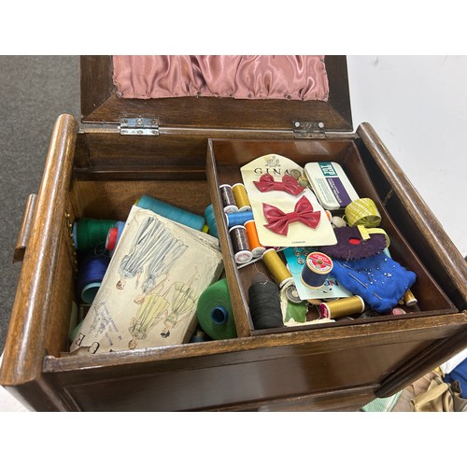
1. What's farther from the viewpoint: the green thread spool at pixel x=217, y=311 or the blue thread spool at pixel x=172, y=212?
the blue thread spool
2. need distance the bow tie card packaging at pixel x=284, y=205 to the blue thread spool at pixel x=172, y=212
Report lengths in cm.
16.5 cm
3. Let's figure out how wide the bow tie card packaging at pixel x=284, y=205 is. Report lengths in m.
0.076 m
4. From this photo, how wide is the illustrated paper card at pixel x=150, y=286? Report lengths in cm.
12.2 cm
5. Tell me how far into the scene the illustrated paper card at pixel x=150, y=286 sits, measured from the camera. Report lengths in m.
0.740 m
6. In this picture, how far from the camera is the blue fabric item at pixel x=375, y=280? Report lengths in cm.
68.8 cm
